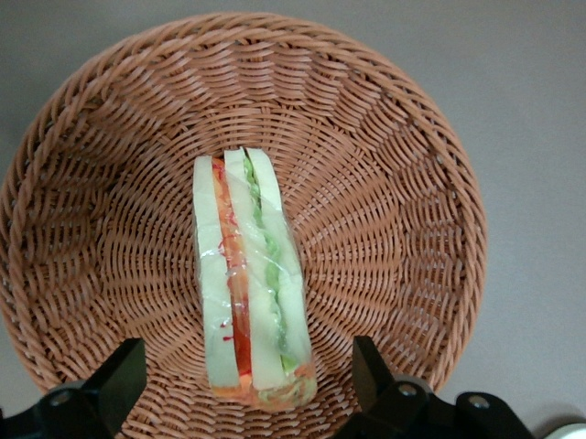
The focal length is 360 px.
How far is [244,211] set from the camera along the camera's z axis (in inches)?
7.58

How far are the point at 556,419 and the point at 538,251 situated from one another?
0.155 m

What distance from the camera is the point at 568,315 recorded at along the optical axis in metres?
0.292

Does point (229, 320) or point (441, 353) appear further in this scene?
point (441, 353)

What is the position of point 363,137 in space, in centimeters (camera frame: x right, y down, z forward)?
(4.6, -5.9, 24.1)

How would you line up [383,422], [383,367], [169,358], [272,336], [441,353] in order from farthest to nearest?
[169,358], [441,353], [272,336], [383,367], [383,422]

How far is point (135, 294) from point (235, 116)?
14.4 centimetres

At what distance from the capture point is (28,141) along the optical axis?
191 mm

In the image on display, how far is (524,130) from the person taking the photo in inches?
10.37

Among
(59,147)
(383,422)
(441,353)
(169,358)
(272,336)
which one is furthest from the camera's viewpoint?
(169,358)

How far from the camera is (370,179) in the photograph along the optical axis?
0.251 meters

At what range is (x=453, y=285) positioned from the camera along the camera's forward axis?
231mm

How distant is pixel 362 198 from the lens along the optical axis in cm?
25.3

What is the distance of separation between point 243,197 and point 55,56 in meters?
0.169

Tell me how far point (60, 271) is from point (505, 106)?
1.079ft

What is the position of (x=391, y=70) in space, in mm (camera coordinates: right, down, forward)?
(54, -87, 200)

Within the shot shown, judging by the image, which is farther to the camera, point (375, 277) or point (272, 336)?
point (375, 277)

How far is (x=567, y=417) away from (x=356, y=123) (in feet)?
1.032

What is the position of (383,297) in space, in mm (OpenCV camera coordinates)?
(66, 55, 266)

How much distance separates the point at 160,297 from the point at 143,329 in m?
0.029

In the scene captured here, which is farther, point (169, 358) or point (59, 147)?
point (169, 358)

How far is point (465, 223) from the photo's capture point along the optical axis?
0.217m

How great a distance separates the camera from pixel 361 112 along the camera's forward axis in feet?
0.741
